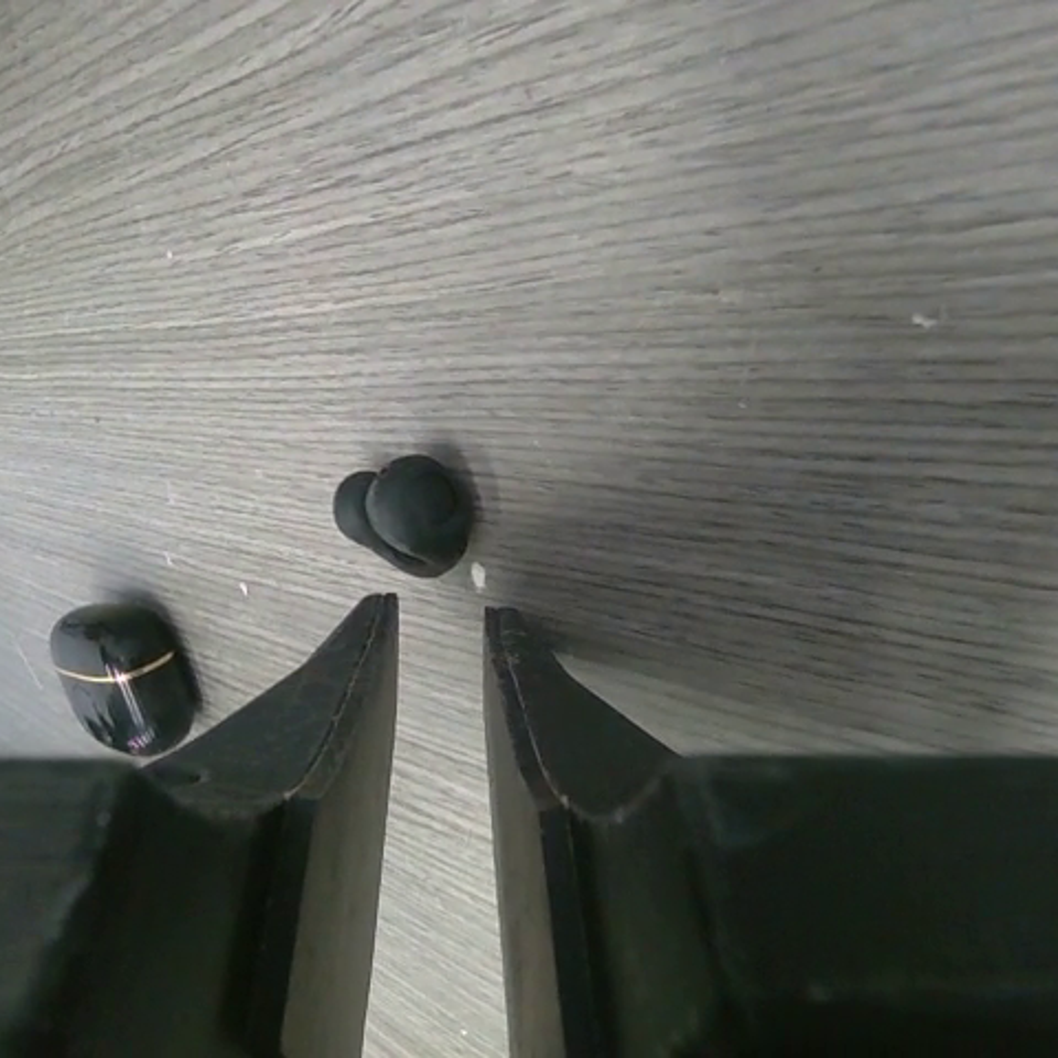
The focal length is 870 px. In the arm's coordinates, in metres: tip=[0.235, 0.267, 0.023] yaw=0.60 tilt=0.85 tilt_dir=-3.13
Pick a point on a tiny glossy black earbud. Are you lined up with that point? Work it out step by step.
Tiny glossy black earbud: at (408, 512)
Where the gripper would land, going straight down: (471, 612)
Error right in the picture ≈ -0.003 m
Error up in the picture ≈ 0.022 m
Picture right, in the arm's axes = (cos(yaw), sin(yaw)) = (cos(0.60), sin(0.60)) = (0.825, 0.565)
Picture up, in the arm's axes = (-sin(yaw), cos(yaw)) = (-0.565, 0.825)
Move = error right * picture right + error up * picture up = -0.003 * (0.825, 0.565) + 0.022 * (-0.565, 0.825) = (-0.015, 0.016) m
Goal = tip + move = (0.235, 0.267) + (-0.015, 0.016) = (0.220, 0.283) m
Length of the move = sqrt((-0.015)^2 + 0.016^2) = 0.022 m
Lined up (within 0.02 m)? 0.022 >= 0.02, so no
